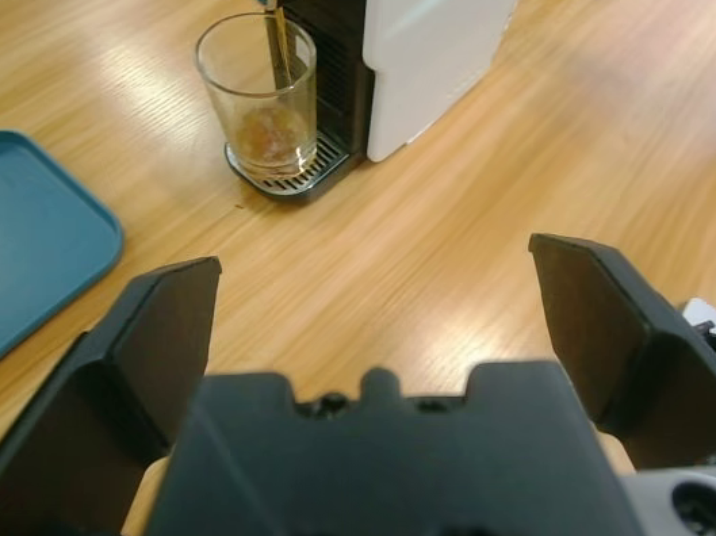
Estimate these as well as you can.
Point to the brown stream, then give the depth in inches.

(282, 46), 11.4 in

